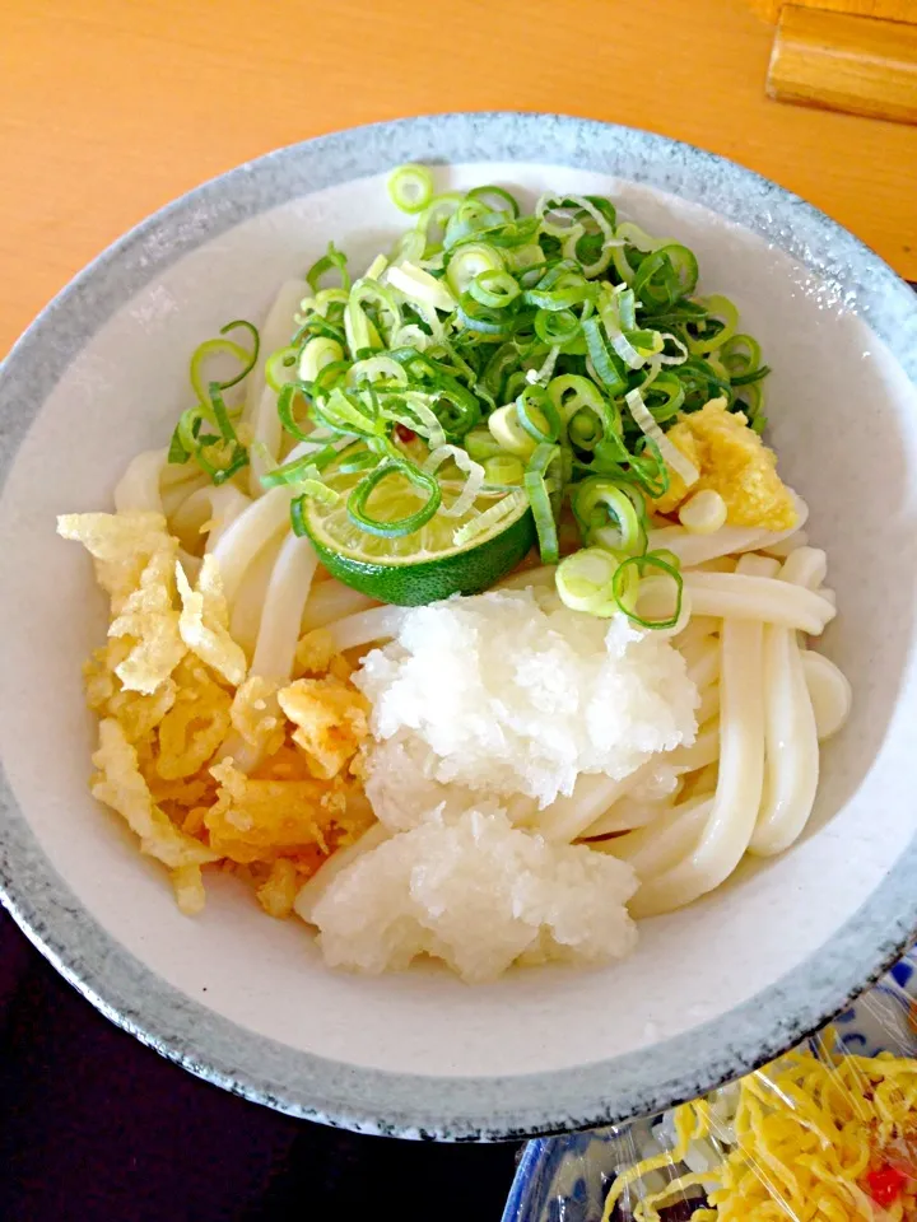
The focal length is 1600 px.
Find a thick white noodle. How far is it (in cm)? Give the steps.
Position in the image: (732, 770)
Edges: (689, 903), (773, 561)
Span in the image = sqrt((773 - 689)^2 + (903 - 561)^2) = 352 px
Real span: about 6.3 cm
Depth = focal length * real span / span in the image = 1600 * 6.3 / 352 = 28.6 cm
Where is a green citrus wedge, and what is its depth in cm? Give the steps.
Position in the image: (422, 549)
Edges: (310, 536), (531, 546)
Span in the image = sqrt((531 - 310)^2 + (546 - 536)^2) = 221 px
Real span: about 4.0 cm
Depth = focal length * real span / span in the image = 1600 * 4.0 / 221 = 29.0 cm
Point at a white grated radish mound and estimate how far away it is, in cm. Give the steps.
Position in the image: (527, 694)
Edges: (354, 681), (696, 707)
Span in the image = sqrt((696 - 354)^2 + (707 - 681)^2) = 343 px
Real span: about 6.0 cm
Depth = focal length * real span / span in the image = 1600 * 6.0 / 343 = 28.0 cm
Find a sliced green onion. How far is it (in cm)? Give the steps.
Position in the image: (543, 500)
Edges: (540, 444), (548, 563)
Span in the image = sqrt((548 - 540)^2 + (563 - 444)^2) = 119 px
Real span: about 2.1 cm
Depth = focal length * real span / span in the image = 1600 * 2.1 / 119 = 28.2 cm
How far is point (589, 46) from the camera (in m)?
0.370
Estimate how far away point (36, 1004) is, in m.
0.322
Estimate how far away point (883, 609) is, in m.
0.298
